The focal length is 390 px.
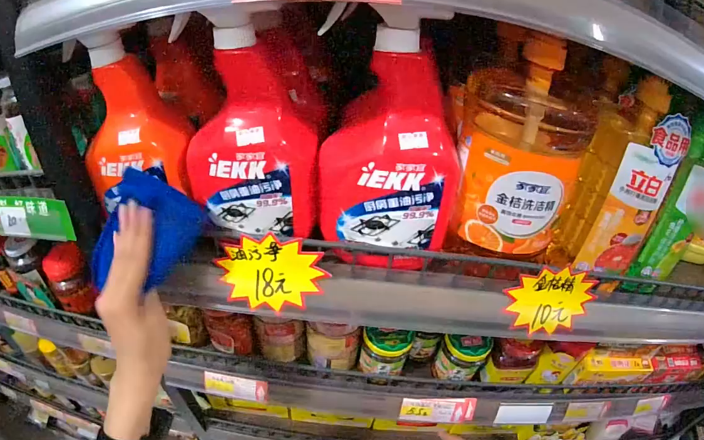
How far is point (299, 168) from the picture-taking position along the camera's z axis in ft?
1.036

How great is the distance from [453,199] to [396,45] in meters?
0.137

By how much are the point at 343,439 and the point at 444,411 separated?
26.5 cm

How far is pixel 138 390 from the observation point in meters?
0.270

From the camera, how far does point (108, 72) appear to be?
0.886ft

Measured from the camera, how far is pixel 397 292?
364 mm

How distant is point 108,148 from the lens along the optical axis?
29.5 centimetres

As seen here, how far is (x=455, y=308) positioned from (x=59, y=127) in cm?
42.9

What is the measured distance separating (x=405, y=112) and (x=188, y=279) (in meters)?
0.255

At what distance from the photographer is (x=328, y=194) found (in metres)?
0.326

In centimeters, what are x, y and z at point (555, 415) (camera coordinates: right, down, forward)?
(33.3, 28.5, 48.4)

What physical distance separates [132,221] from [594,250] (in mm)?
434

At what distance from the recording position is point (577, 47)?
0.267 meters

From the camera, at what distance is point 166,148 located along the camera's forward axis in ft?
1.015

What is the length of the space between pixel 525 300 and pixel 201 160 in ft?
1.072

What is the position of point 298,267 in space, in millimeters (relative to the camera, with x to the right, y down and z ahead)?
(-49, 44, 348)

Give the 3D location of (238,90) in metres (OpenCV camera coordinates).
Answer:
(-0.085, -0.104, 0.281)

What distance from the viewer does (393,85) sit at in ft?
0.914
